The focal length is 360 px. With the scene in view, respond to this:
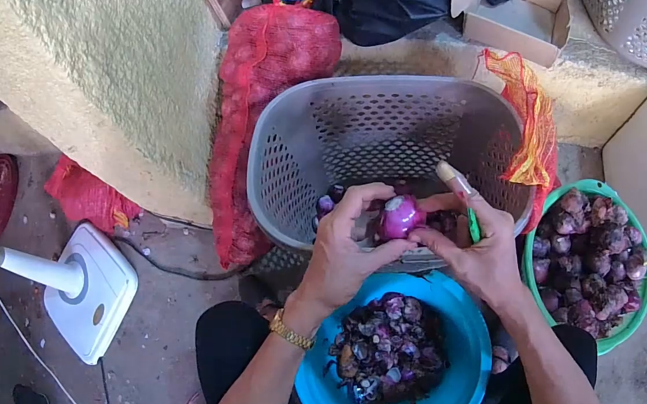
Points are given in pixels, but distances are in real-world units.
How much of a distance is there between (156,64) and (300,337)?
20.30 inches

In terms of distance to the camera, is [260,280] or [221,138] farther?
[260,280]

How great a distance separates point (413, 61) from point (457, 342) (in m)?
0.633

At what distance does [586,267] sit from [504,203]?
0.203 metres

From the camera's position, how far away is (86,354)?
84.8 centimetres

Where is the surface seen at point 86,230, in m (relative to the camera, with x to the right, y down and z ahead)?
(-0.816, 0.081, 1.022)

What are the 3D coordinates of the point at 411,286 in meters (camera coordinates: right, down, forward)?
(0.193, 0.187, 0.758)

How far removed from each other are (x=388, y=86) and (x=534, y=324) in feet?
1.543

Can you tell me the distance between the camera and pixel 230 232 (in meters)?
0.765

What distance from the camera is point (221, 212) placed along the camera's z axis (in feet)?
2.506

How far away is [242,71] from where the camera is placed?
0.635m

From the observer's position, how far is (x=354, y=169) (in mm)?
885

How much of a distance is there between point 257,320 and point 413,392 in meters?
0.496

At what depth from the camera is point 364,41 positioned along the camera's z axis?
695 millimetres

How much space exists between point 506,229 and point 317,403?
0.542 m

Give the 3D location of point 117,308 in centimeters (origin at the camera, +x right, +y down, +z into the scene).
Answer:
(-62.7, 30.4, 90.7)

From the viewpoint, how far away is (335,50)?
66.7cm

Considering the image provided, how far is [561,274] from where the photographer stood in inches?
22.11

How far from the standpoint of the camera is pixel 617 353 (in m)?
0.680

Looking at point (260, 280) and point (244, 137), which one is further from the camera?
point (260, 280)
